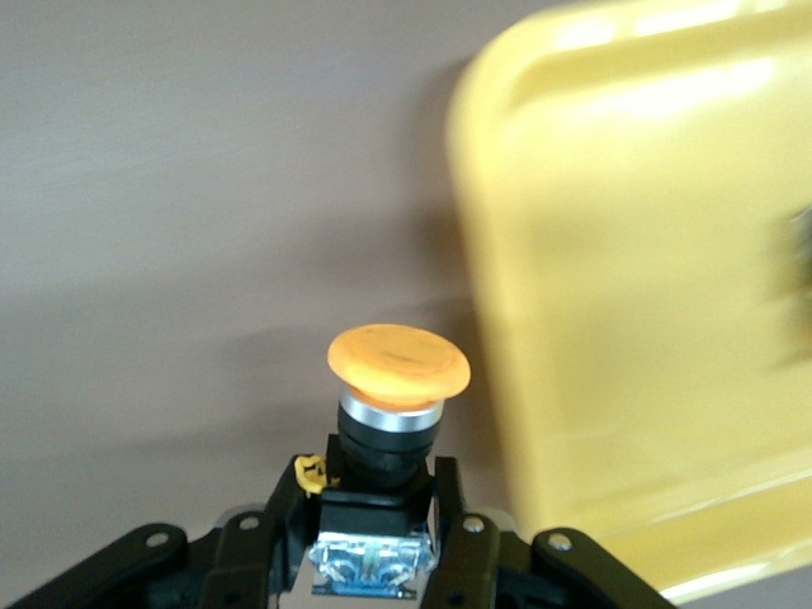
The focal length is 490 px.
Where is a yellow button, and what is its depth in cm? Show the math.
Pixel: (401, 368)
Edge pixels: (331, 367), (468, 367)
Size in pixels = 468 - 331 = 137 px
Physical size ≈ 3.7 cm
Distance = focal length * physical size / size in pixels = 490 * 3.7 / 137 = 13.2 cm
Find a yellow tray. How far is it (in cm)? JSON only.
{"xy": [629, 138], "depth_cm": 20.9}
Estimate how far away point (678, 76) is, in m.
0.204
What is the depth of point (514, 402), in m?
0.217
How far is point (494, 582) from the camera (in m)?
0.093
